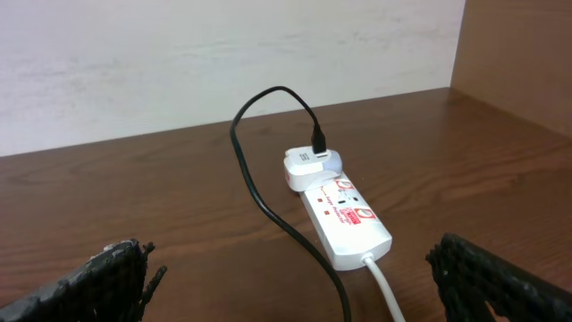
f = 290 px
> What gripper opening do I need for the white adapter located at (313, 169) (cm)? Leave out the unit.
6.8
